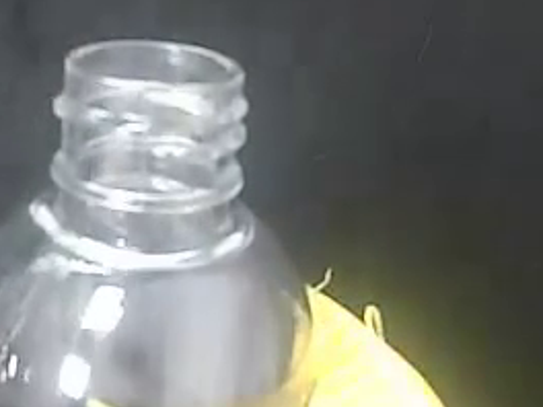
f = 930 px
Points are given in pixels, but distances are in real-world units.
<question>Determine the distance from the spot at pixel (472, 305) to the spot at pixel (305, 58).</question>
<answer>I get 6.2 cm.</answer>
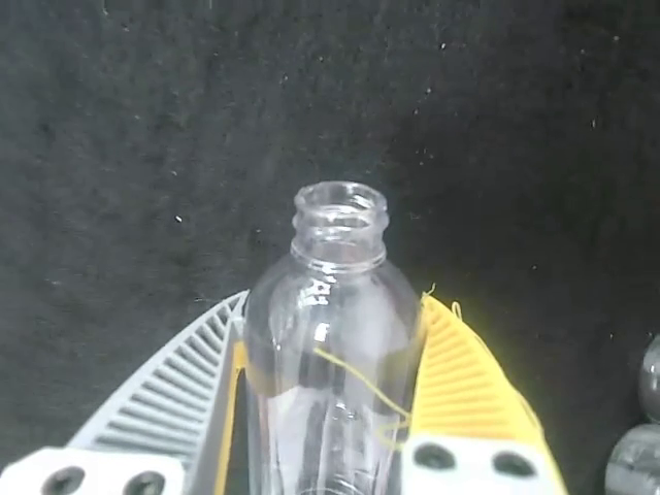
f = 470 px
<question>Determine the distance from the spot at pixel (424, 466) to the spot at pixel (656, 91).</question>
<answer>I get 13.0 cm.</answer>
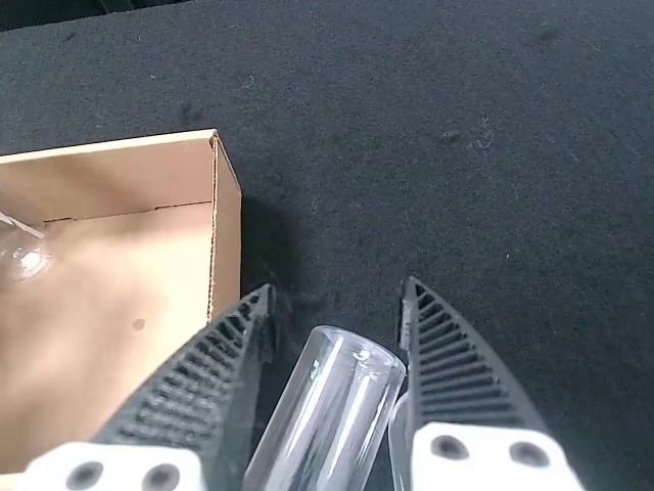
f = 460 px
<question>Determine the distance from the spot at pixel (385, 346) to the spot at pixel (588, 38).</question>
<answer>I get 23.3 cm.</answer>
